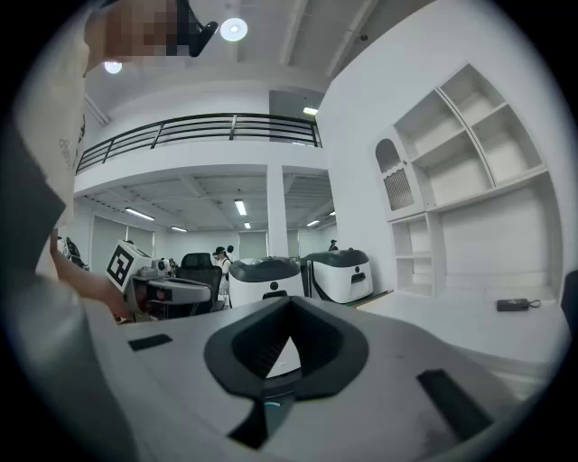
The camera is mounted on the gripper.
From where the picture was taken, the point at (252, 155) is about 1.8 m away.
From the lens, the point at (358, 274) is about 1.1 m away.
The point at (200, 122) lies at roughly 1.9 m from the camera.
The camera sees the point at (217, 274) at a depth of 1.2 m.
